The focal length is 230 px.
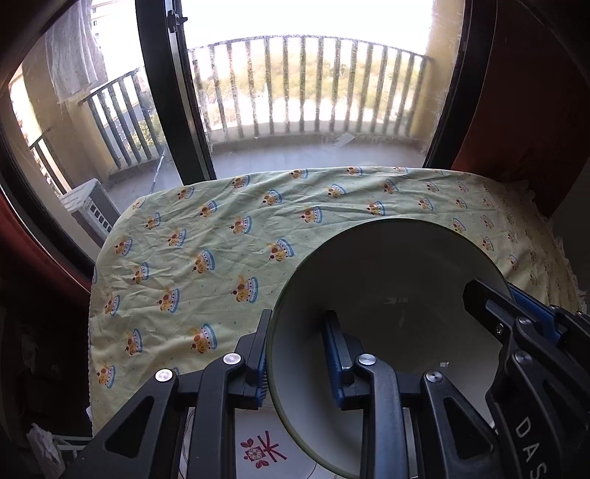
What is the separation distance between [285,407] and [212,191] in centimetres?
40.5

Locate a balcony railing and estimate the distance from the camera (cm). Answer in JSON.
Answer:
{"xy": [295, 85], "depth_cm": 44.2}

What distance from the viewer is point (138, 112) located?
1.335 metres

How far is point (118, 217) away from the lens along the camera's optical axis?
1.220 metres

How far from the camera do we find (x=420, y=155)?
2.084ft

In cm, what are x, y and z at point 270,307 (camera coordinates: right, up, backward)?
(-3.4, -6.3, -28.0)

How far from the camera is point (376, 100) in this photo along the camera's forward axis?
484mm

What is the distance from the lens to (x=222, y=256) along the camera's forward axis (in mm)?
321

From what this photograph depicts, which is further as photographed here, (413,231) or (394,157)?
(394,157)

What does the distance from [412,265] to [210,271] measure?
27.2cm

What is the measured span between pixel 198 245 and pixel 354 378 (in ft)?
1.039

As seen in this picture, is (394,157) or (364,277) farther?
(394,157)

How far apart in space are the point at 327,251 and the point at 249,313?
20.3 cm

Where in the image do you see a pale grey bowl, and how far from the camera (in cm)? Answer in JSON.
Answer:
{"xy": [398, 295], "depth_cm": 11.4}

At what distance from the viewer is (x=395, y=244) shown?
105mm

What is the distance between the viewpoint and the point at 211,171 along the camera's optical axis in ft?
1.948

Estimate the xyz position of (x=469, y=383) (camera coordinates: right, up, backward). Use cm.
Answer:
(9.2, -6.7, -8.1)

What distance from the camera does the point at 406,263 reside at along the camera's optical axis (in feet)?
0.353

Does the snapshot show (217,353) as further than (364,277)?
Yes
